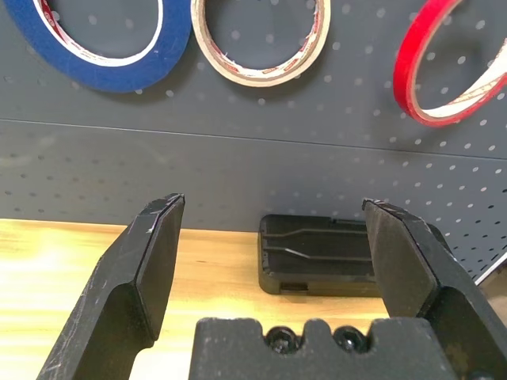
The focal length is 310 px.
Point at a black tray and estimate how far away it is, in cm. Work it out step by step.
Pixel: (317, 253)
Opposite edges: (317, 294), (319, 216)
Size in pixels = sqrt((319 - 317)^2 + (294 - 216)^2) = 78 px
Actual size ≈ 8.5 cm
Depth = focal length * actual size / size in pixels = 310 * 8.5 / 78 = 33.8 cm
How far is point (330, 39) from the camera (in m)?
0.226
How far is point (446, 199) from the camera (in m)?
0.334
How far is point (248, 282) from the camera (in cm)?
31.2
